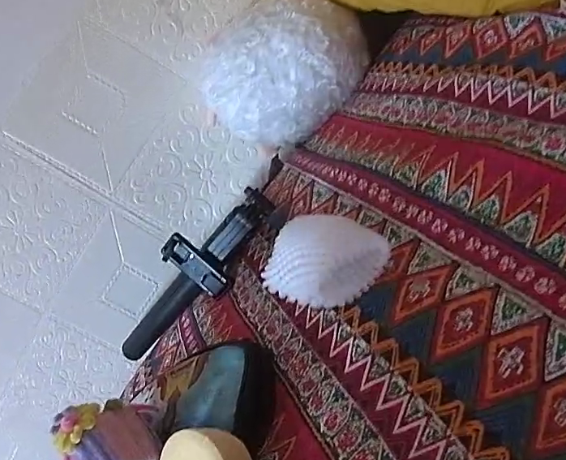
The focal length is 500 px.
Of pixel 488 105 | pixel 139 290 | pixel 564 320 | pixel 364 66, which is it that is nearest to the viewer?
pixel 564 320

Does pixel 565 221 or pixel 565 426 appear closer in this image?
pixel 565 426

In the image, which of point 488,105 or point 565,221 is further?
point 488,105

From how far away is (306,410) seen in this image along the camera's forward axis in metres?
0.278

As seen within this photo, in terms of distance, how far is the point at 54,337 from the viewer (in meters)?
0.572

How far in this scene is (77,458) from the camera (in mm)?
295

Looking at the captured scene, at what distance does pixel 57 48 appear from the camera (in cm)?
48.2

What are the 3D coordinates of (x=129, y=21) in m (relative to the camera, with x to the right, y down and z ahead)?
(-0.158, -0.237, 0.497)

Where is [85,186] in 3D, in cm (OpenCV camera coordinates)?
(-22.0, -5.7, 53.5)

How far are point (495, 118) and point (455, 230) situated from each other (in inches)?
3.35

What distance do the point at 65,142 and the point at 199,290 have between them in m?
0.227

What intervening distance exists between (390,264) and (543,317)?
0.366 feet

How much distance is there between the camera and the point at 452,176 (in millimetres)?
293

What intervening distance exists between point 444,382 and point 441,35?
0.310 meters

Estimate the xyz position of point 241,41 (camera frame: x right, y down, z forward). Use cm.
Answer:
(-3.6, -18.4, 45.8)

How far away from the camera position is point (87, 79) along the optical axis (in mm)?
502

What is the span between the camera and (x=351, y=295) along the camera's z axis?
275 mm

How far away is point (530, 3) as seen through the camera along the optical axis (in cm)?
32.0

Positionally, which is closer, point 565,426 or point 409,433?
point 565,426

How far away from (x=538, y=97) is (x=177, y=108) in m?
0.385

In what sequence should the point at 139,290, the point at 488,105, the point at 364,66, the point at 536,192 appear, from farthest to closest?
the point at 139,290
the point at 364,66
the point at 488,105
the point at 536,192

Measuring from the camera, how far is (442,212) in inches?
11.39

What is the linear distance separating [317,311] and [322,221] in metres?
0.059
